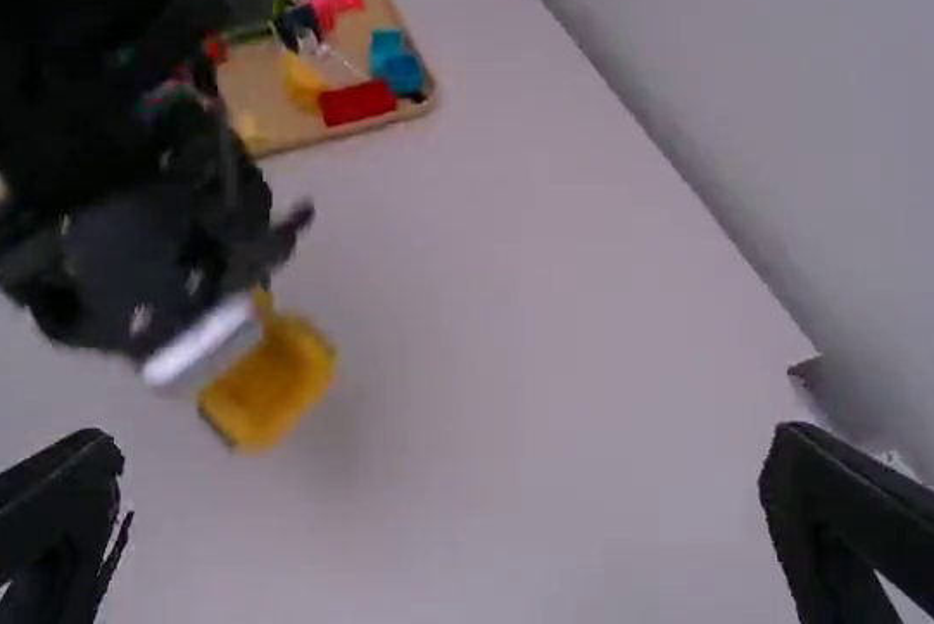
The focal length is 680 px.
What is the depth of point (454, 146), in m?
0.589
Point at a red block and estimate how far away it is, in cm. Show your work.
Pixel: (372, 97)
Opposite edges: (322, 110), (392, 94)
Span in pixels = √((392 − 322)² + (110 − 94)²) = 72 px
Actual span ≈ 6.4 cm
Depth = focal length × actual span / span in pixels = 680 × 6.4 / 72 = 60.4 cm
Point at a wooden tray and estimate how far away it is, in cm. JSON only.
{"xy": [252, 78], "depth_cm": 65.7}
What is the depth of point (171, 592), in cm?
36.8
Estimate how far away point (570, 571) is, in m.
0.366
